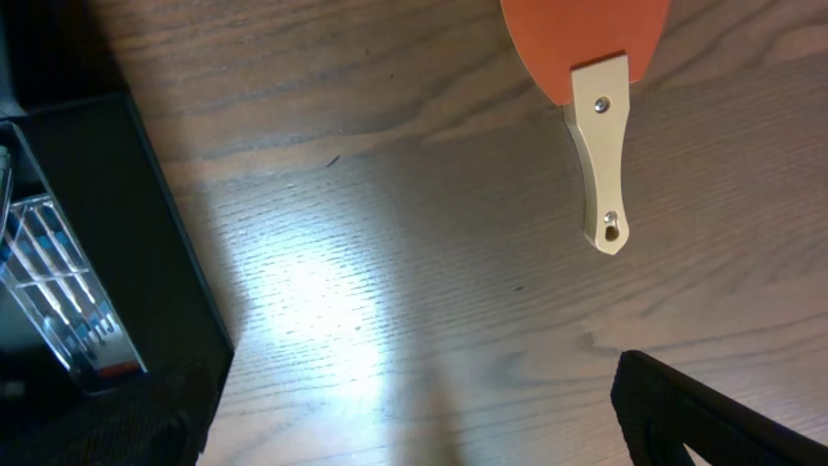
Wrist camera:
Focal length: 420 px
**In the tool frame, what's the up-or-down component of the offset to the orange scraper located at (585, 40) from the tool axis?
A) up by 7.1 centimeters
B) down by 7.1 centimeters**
A

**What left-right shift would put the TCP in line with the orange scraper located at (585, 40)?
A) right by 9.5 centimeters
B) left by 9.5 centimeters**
A

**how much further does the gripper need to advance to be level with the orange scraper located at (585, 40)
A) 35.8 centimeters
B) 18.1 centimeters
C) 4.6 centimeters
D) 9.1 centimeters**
B

